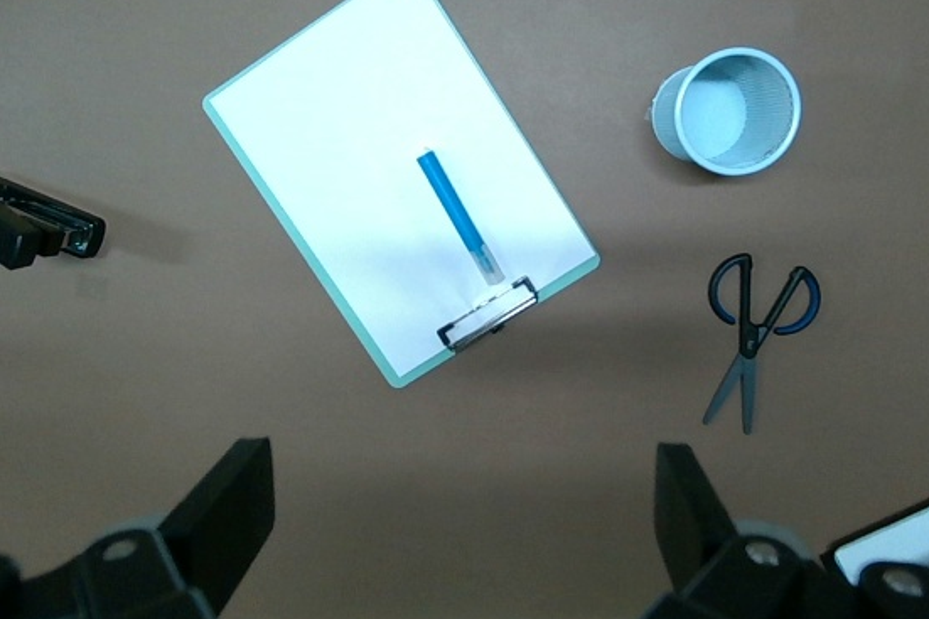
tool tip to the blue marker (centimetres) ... 40.8
